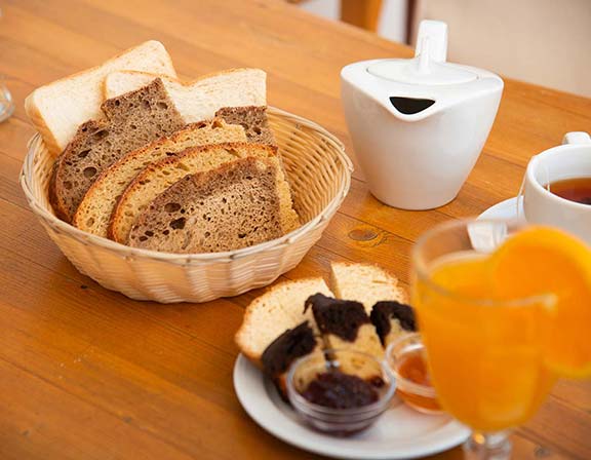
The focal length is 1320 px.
A string stretched from the small glass jar at (x=348, y=368) to the teapot lid at (x=425, y=61) would measure 290 mm.
Measured from the camera, the white ceramic teapot is 993 mm away.
The small glass jar at (x=348, y=368) has a depth from the camera of 827 mm.
Looking through the camera, the brown bread slice at (x=186, y=167) is about 968 mm away.
The depth of the teapot lid is 1010 mm.
